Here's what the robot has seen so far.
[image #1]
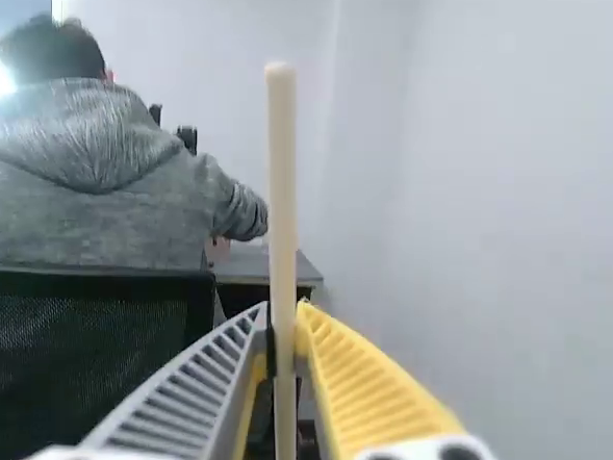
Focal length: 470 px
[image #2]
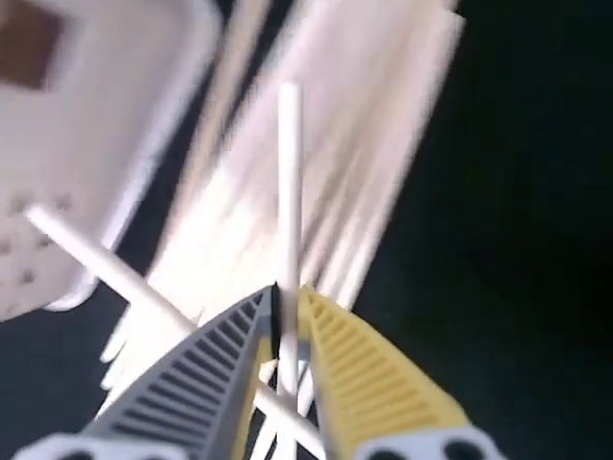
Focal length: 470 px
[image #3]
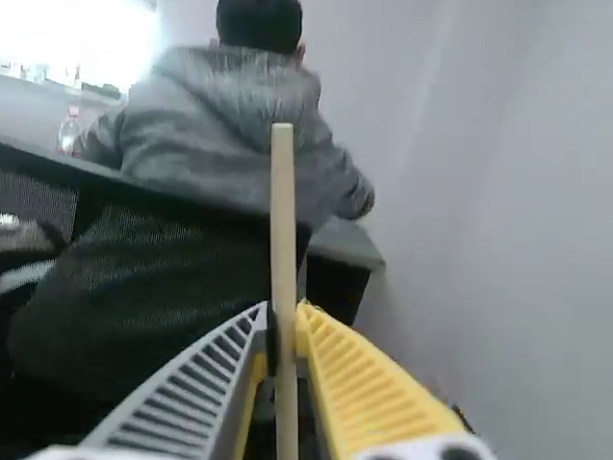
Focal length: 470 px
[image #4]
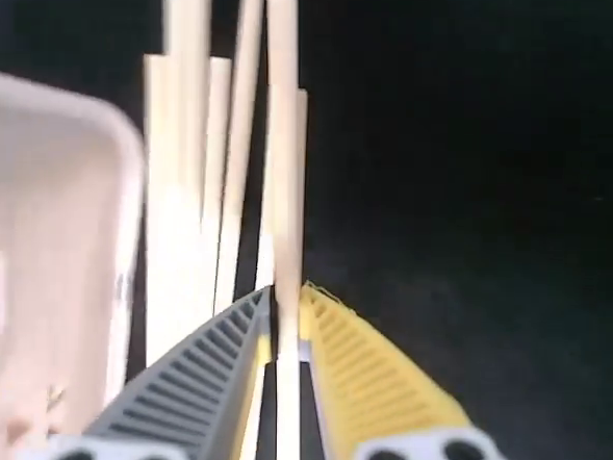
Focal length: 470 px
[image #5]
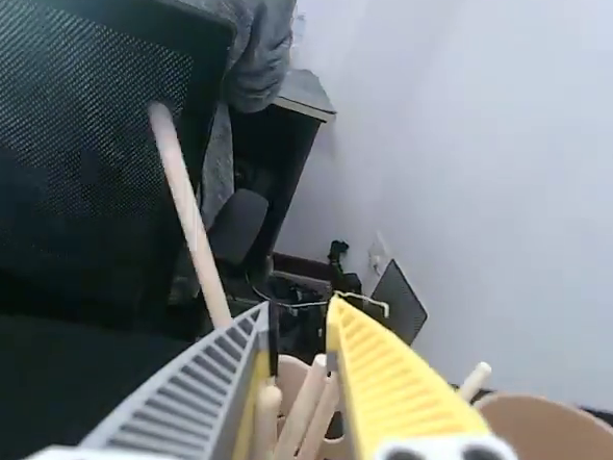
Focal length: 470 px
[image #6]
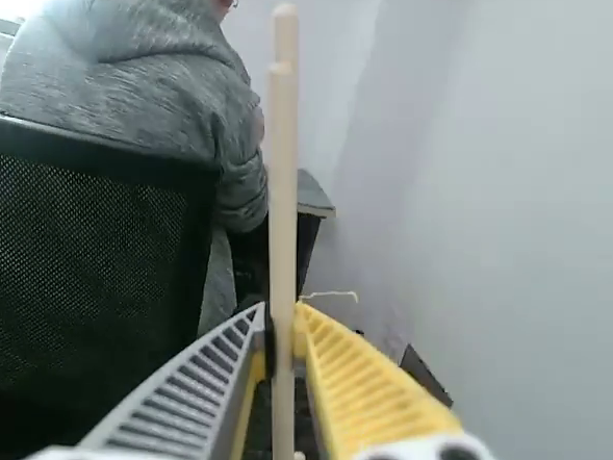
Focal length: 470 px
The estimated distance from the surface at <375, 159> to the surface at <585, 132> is 64.2 cm.
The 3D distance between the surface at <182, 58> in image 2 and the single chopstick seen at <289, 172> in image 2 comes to 7.4 cm.
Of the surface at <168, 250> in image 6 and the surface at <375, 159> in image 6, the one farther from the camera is the surface at <375, 159> in image 6.
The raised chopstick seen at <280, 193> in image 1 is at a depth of 10.9 cm.
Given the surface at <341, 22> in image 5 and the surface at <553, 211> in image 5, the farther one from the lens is the surface at <341, 22> in image 5.
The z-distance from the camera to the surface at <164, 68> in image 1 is 151.1 cm.
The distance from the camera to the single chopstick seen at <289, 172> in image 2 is 12.3 cm.
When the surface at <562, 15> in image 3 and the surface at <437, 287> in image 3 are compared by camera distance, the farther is the surface at <437, 287> in image 3.
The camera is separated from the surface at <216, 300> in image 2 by 18.1 cm.
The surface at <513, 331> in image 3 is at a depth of 106.1 cm.
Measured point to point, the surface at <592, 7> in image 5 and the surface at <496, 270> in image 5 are 47.5 cm apart.
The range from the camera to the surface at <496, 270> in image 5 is 91.1 cm.
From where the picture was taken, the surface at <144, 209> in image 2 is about 18.9 cm away.
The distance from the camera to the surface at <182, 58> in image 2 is 16.6 cm.
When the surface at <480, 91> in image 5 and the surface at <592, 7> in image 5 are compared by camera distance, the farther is the surface at <480, 91> in image 5.
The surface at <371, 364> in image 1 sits 10.1 cm from the camera.
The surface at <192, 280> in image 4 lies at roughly 14.5 cm from the camera.
